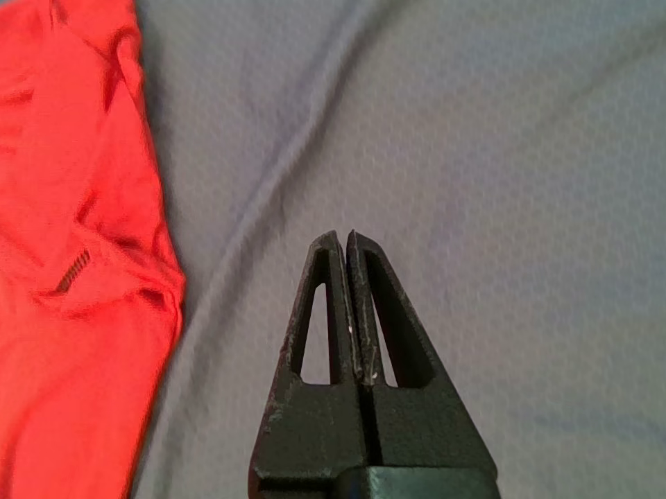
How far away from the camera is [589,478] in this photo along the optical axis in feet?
0.762

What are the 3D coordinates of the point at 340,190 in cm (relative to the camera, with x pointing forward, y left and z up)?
(27.0, -0.4, 3.5)

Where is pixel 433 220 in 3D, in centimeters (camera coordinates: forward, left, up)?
(26.1, -5.7, 1.7)

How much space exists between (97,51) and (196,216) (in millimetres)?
126

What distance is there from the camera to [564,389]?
239mm

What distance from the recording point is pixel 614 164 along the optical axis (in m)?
0.247

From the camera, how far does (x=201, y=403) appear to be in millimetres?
270

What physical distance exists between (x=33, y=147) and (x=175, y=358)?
17.6cm

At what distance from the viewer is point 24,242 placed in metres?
0.298

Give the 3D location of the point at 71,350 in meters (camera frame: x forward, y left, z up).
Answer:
(0.288, 0.175, -0.068)

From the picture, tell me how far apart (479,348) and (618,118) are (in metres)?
0.145

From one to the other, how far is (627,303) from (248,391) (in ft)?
0.702

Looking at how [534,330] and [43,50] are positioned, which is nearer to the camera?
[534,330]

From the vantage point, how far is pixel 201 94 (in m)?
0.294

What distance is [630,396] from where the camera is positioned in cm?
23.4

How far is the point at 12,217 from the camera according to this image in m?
0.299

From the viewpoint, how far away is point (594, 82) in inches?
9.90

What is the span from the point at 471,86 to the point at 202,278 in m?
0.198

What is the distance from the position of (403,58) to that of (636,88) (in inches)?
4.96
